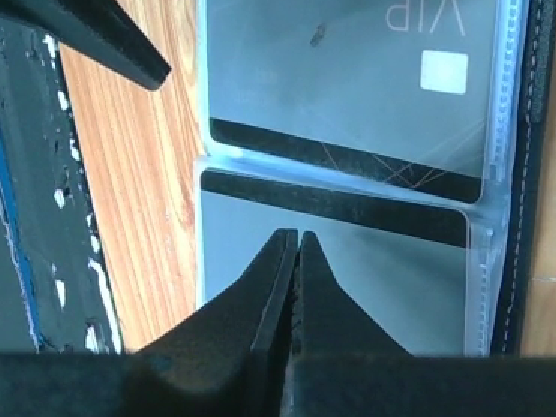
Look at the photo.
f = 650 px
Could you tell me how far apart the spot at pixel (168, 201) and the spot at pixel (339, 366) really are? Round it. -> Best guess: 0.20 m.
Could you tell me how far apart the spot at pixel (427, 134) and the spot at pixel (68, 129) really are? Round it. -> Best guess: 0.17 m.
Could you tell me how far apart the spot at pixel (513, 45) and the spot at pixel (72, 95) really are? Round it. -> Best guess: 0.18 m.
